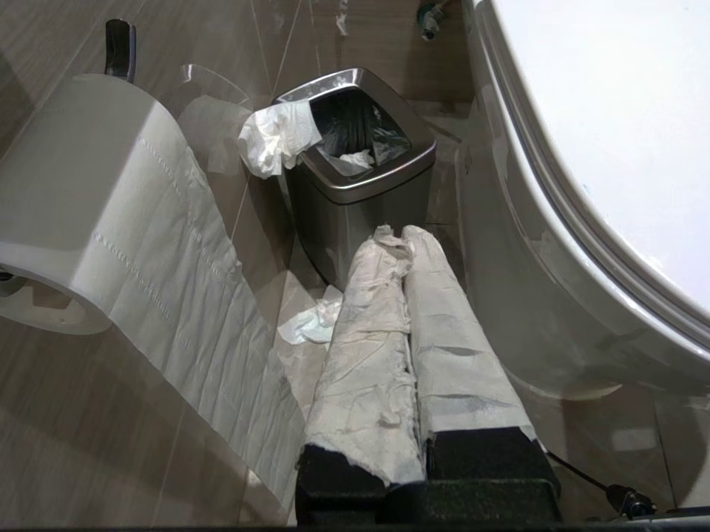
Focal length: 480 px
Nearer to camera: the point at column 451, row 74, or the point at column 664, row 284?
the point at column 664, row 284
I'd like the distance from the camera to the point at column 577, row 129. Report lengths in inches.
17 inches
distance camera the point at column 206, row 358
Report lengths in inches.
11 inches
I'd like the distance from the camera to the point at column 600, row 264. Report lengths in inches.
15 inches
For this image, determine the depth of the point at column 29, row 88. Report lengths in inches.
10 inches
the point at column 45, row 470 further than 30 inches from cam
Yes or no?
no
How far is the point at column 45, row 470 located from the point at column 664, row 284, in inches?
17 inches
